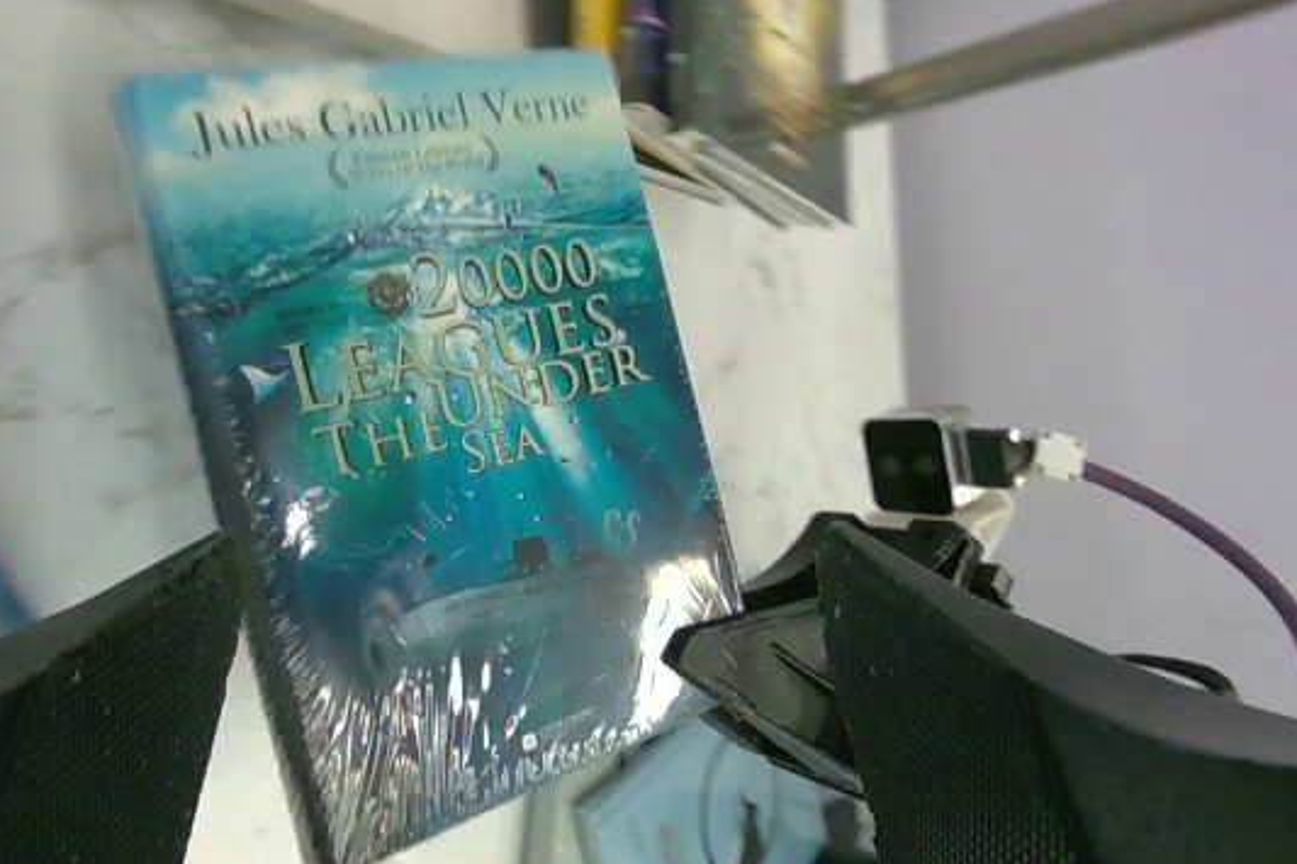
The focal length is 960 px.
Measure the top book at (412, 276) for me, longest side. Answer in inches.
around 8.7in
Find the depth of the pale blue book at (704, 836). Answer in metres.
The depth is 0.523m.
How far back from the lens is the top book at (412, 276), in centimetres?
I'd estimate 27.9cm.
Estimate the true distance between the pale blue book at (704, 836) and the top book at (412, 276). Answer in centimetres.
Looks like 38.5cm.
